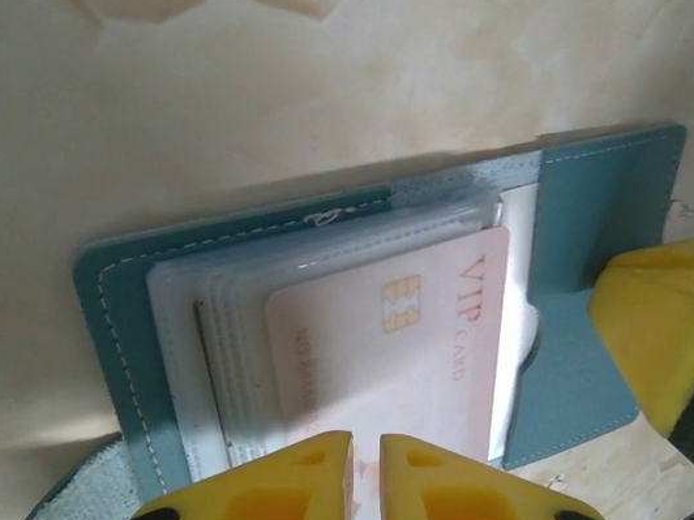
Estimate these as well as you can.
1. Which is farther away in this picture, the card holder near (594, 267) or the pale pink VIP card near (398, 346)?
card holder
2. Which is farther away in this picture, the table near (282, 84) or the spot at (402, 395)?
spot at (402, 395)
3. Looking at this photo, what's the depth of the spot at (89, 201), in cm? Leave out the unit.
8.1
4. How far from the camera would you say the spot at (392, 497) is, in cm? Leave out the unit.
6.8
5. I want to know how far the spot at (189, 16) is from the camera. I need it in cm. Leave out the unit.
7.8
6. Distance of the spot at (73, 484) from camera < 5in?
yes
